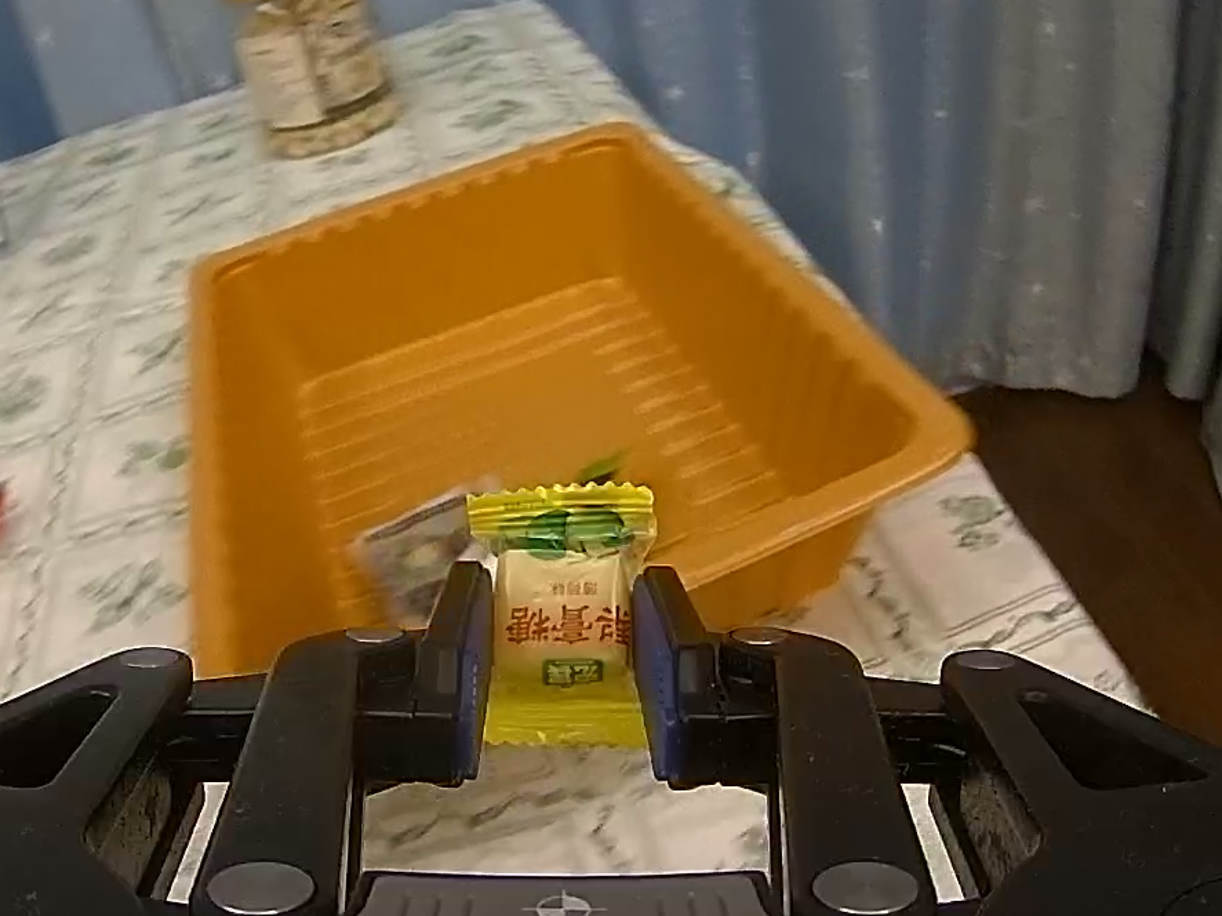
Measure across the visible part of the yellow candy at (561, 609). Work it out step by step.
Physical span ≈ 3.7 cm
Edges: (561, 484), (561, 747)
Span in the image = 747 - 484 = 263 px
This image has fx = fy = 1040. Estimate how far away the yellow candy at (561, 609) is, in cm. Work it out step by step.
Depth = focal length · physical span / span in the image = 1040 · 3.7 / 263 = 14.6 cm
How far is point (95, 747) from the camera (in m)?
0.072
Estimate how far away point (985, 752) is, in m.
0.074
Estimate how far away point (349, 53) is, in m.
0.665
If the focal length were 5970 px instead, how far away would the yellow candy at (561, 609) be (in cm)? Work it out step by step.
Depth = focal length · physical span / span in the image = 5970 · 3.7 / 263 = 84.0 cm
